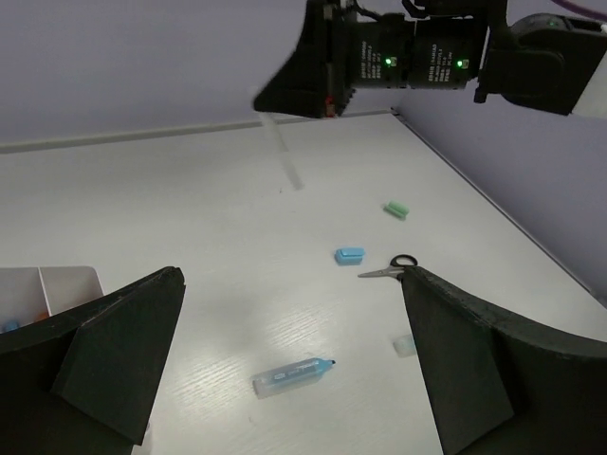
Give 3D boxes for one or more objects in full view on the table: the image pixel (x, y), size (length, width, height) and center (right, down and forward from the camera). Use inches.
blue eraser: [350, 256], [1.8, 0.9, 0.6], [2.8, 1.8, 23.1] in

